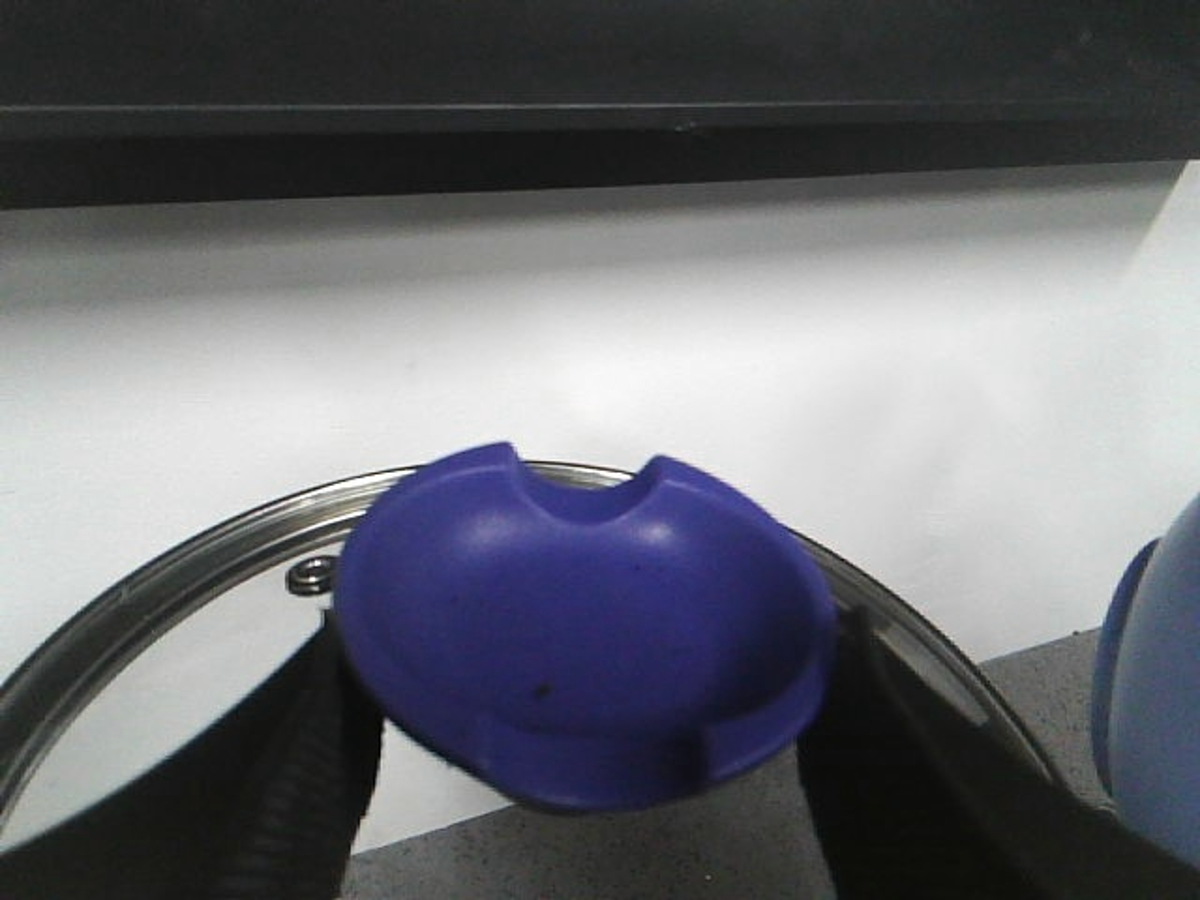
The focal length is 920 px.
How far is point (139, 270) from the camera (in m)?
0.270
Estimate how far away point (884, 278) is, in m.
0.390
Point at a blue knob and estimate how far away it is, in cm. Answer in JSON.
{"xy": [610, 647], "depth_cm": 11.7}
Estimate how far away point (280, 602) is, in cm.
33.4
